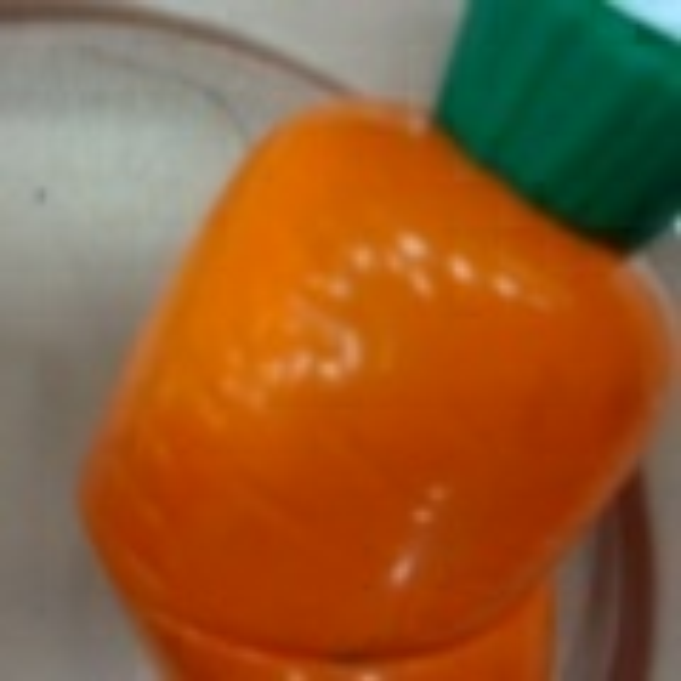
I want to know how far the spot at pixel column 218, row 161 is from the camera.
8.0 cm.
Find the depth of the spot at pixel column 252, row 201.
5.4 cm.
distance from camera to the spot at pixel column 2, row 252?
8.2 cm.
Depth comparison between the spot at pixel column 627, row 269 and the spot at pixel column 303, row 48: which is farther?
The spot at pixel column 303, row 48.
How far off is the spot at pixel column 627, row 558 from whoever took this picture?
8.7 cm.
